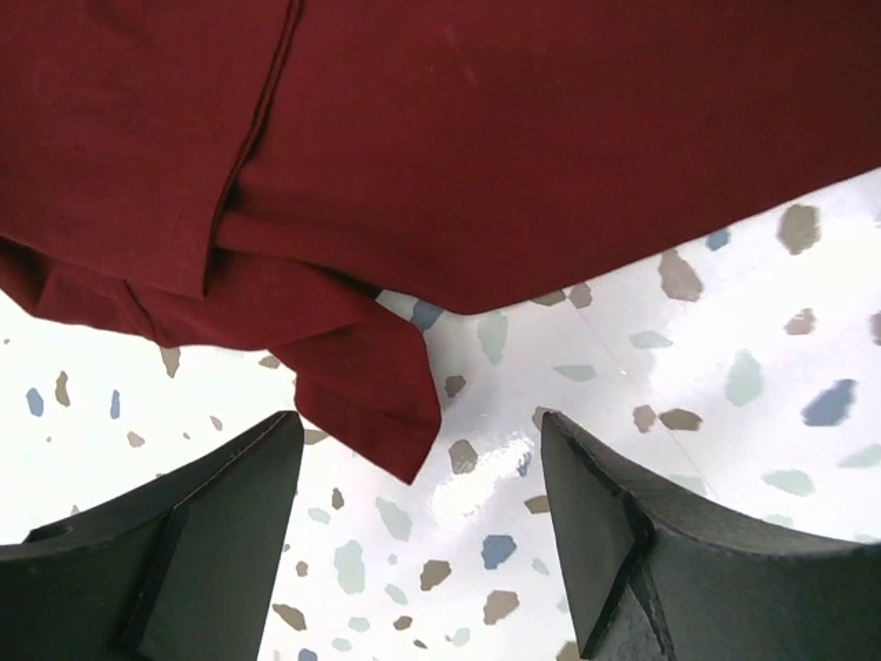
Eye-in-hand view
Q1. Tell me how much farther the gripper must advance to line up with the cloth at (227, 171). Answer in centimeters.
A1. 9 centimeters

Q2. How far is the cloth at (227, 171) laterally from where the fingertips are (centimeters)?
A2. left by 7 centimeters

